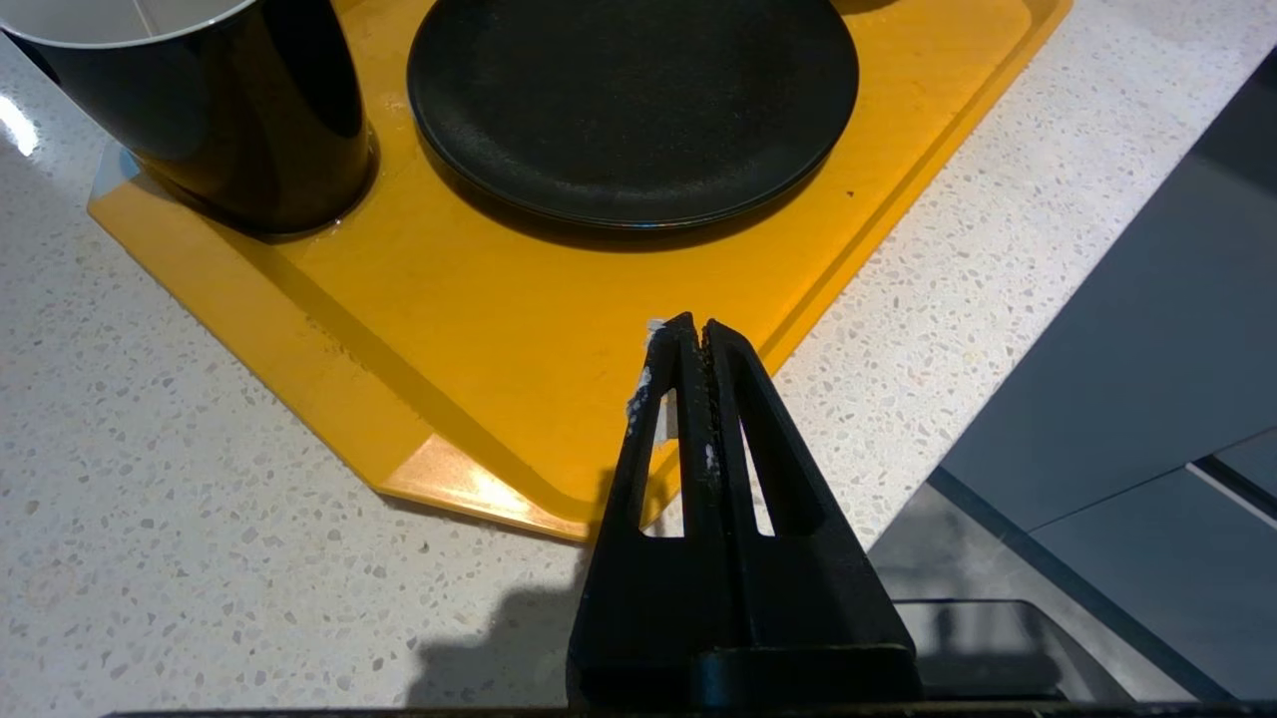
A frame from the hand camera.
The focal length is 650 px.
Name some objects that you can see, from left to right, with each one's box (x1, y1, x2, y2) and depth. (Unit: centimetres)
- black mug: [0, 0, 374, 233], 21.3 cm
- yellow tray: [89, 0, 1068, 538], 25.0 cm
- black plate: [408, 0, 858, 228], 29.4 cm

